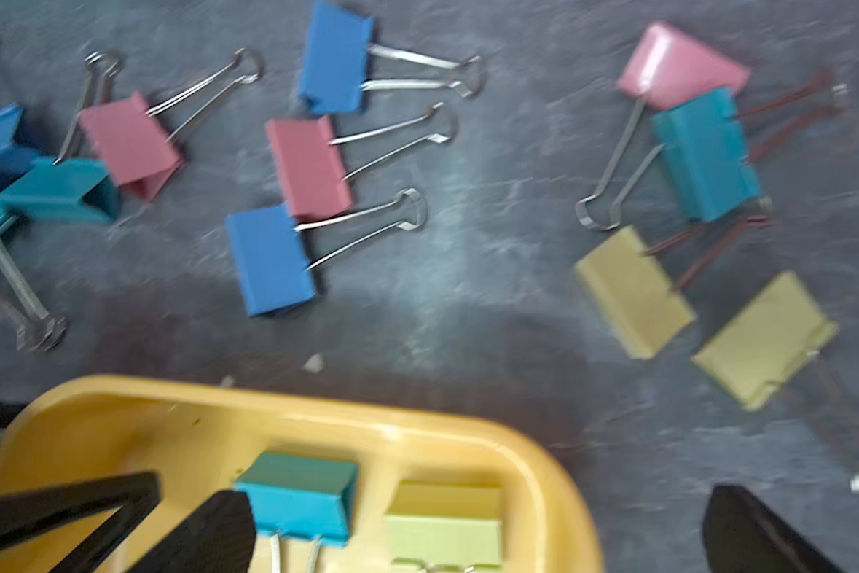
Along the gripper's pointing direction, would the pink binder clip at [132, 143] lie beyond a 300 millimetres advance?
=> no
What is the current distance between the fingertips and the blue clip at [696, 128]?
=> 195 millimetres
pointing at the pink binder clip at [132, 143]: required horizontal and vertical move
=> 191 millimetres to the left; 12 millimetres up
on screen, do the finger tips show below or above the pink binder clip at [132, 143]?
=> below
